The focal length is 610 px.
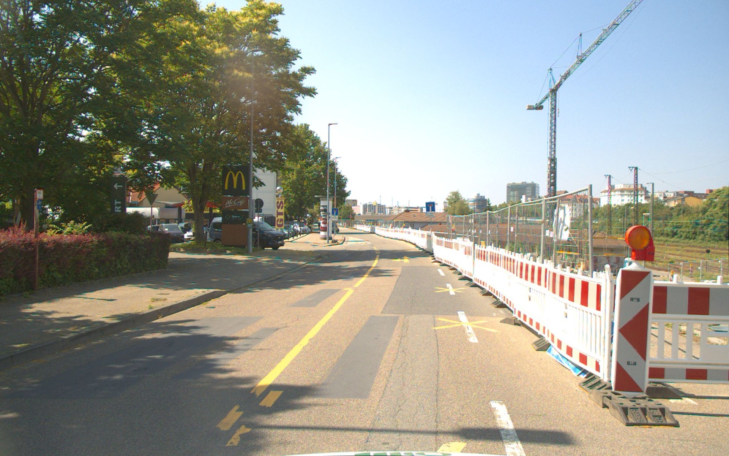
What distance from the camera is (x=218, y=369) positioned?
269 inches

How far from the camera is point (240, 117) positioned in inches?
1318

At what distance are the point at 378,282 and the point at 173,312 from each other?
6857 millimetres

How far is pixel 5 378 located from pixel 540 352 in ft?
19.9

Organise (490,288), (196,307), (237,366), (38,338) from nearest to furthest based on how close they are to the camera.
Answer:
1. (237,366)
2. (38,338)
3. (196,307)
4. (490,288)

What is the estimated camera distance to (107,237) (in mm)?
15806

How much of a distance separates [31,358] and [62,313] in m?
3.33

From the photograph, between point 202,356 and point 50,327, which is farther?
point 50,327

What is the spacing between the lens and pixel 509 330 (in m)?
9.24

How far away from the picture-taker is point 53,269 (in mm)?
13207

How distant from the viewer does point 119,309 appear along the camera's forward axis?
36.4 feet

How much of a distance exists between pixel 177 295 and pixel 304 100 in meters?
26.5

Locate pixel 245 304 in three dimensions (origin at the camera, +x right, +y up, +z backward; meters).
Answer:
(-2.58, -1.57, -12.67)

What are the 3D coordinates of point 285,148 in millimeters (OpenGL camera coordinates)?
(-4697, 3993, -33786)

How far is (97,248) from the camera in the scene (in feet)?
49.8

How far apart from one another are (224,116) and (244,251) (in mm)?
8183

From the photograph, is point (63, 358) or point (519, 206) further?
point (519, 206)

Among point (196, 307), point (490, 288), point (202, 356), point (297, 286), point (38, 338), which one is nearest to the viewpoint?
point (202, 356)

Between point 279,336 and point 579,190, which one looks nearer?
point 579,190

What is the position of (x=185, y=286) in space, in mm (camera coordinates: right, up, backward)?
(-4667, -1490, -15470)

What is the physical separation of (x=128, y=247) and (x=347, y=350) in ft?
37.2

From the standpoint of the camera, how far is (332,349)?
25.7 feet

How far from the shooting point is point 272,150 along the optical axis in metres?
35.2
